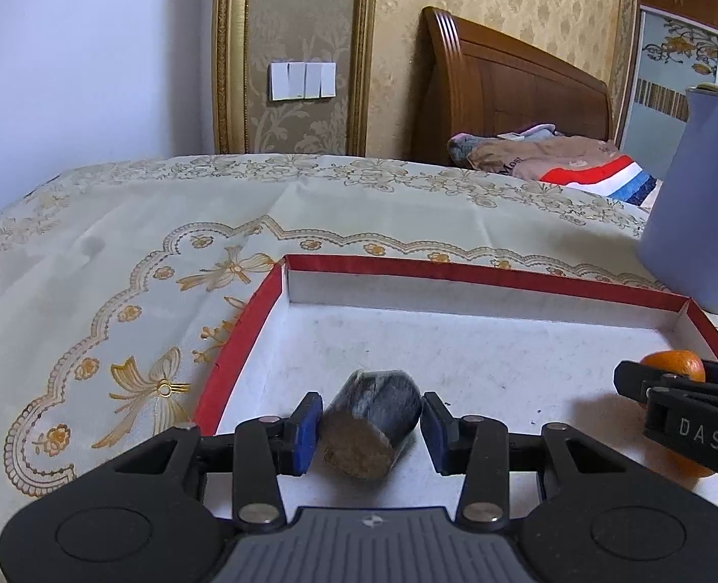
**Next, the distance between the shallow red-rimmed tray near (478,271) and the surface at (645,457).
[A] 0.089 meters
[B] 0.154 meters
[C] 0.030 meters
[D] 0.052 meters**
[B]

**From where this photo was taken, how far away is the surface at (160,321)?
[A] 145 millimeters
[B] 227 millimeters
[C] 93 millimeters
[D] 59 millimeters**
[B]

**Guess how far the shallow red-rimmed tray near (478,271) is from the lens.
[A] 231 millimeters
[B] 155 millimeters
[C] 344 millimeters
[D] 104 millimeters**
[A]

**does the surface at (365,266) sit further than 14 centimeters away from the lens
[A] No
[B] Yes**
[B]

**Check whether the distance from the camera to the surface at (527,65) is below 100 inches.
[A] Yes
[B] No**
[A]

